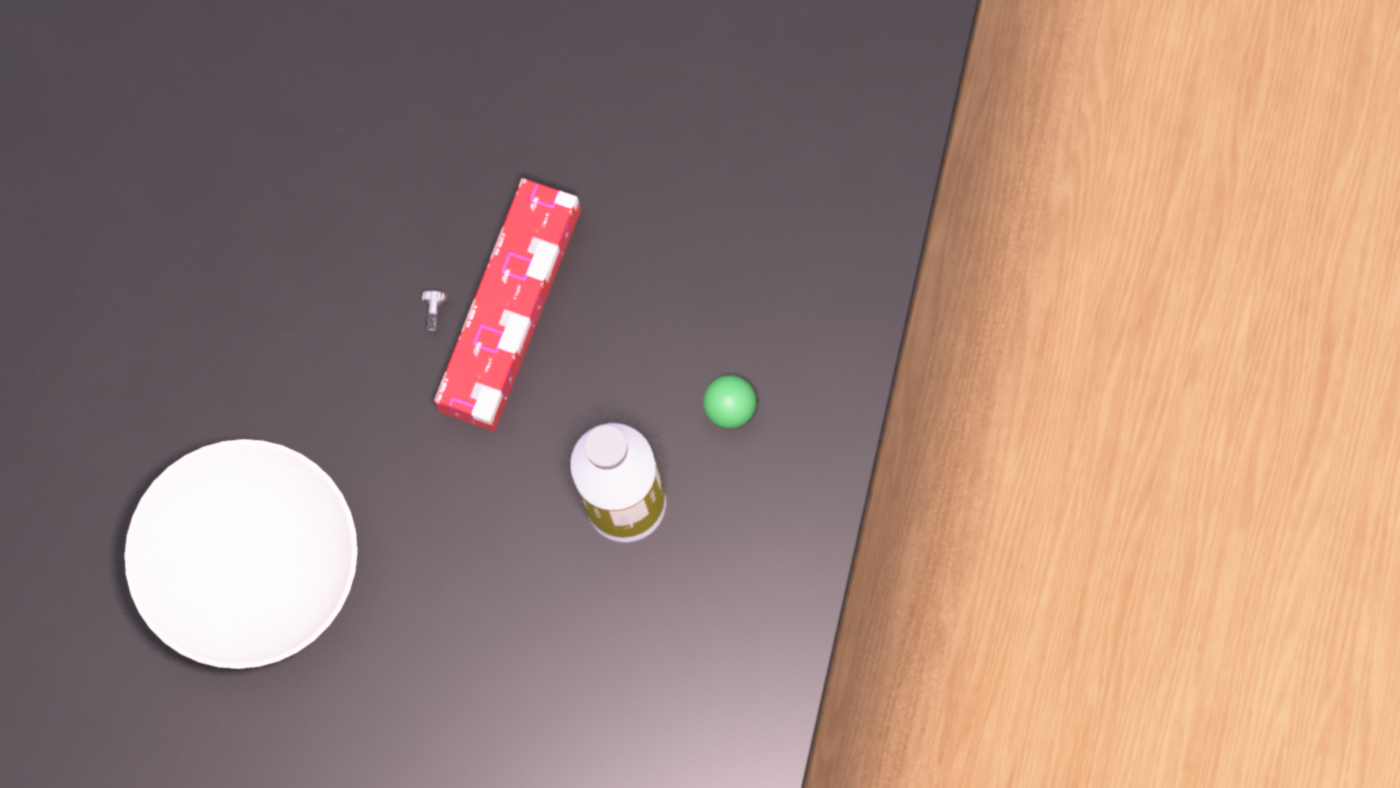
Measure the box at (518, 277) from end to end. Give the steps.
True size ≈ 19.0 cm
Edges: (463, 419), (553, 189)
Size in pixels = √((553 - 463)² + (419 - 189)²) = 247 px
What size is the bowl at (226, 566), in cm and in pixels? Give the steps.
True size ≈ 17.3 cm
Edges: (158, 635), (322, 471)
Size in pixels = √((322 - 158)² + (635 - 471)²) = 232 px
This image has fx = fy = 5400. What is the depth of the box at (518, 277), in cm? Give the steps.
Distance from the camera = focal length × true size / size in pixels = 5400 × 19.0 / 247 = 415.4 cm
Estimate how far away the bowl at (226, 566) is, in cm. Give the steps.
Distance from the camera = focal length × true size / size in pixels = 5400 × 17.3 / 232 = 402.7 cm
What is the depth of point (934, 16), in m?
4.146
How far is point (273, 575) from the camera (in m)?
4.070
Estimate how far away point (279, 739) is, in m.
4.044
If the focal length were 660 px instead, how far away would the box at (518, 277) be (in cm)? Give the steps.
Distance from the camera = focal length × true size / size in pixels = 660 × 19.0 / 247 = 50.8 cm
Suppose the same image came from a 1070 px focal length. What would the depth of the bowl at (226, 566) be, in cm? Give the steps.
Distance from the camera = focal length × true size / size in pixels = 1070 × 17.3 / 232 = 79.8 cm
